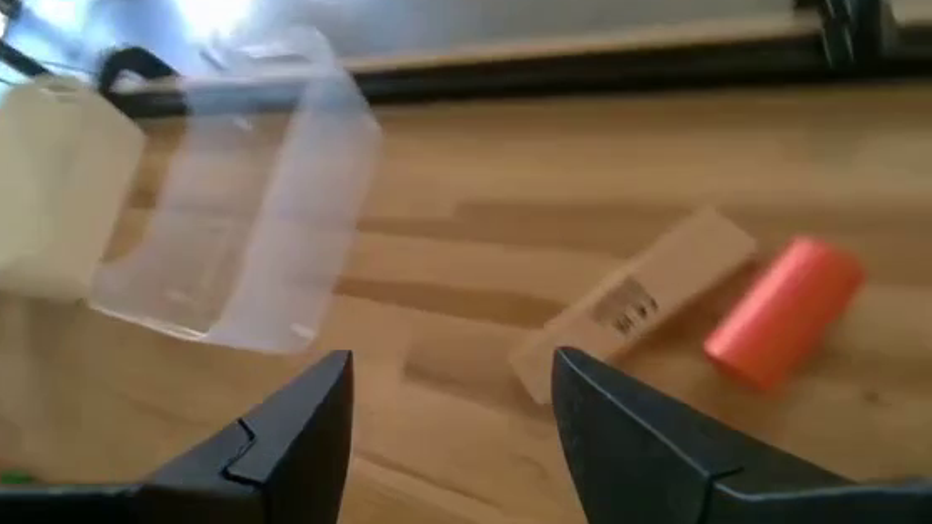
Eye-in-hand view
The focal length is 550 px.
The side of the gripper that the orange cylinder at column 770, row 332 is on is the right.
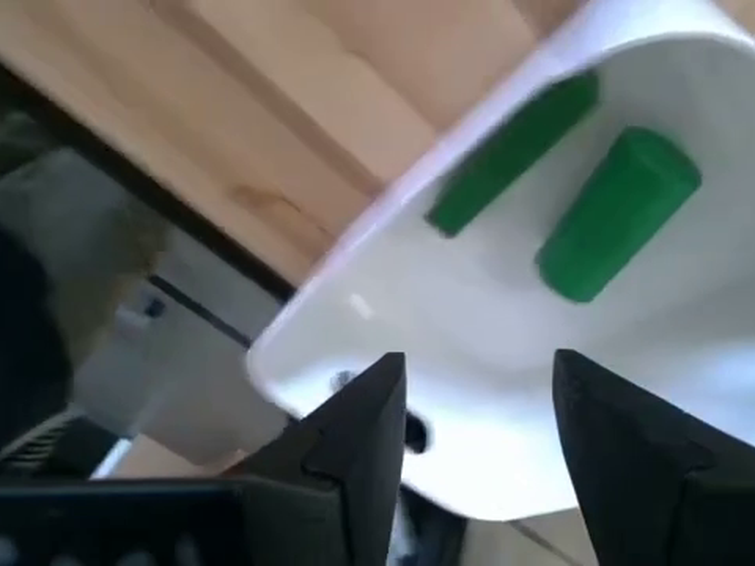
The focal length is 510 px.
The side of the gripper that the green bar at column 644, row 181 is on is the right.
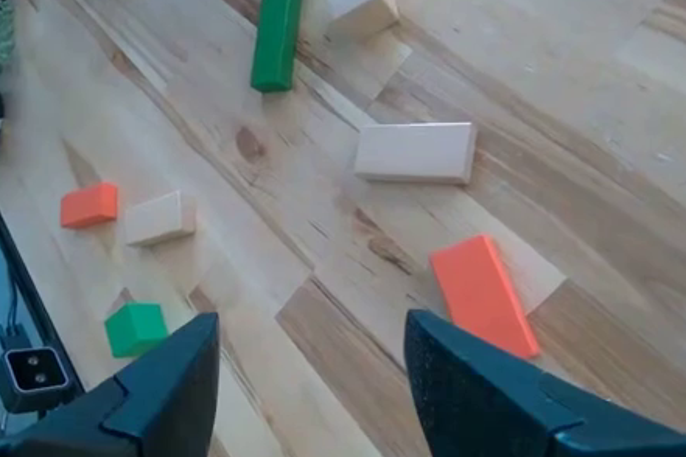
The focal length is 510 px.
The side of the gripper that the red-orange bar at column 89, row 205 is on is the left.
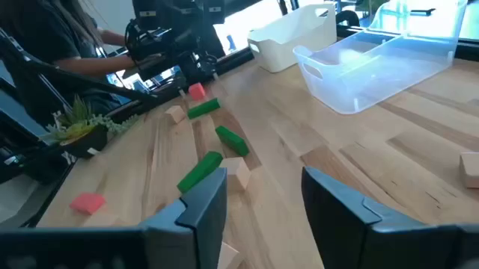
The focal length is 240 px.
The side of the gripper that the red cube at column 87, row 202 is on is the left.
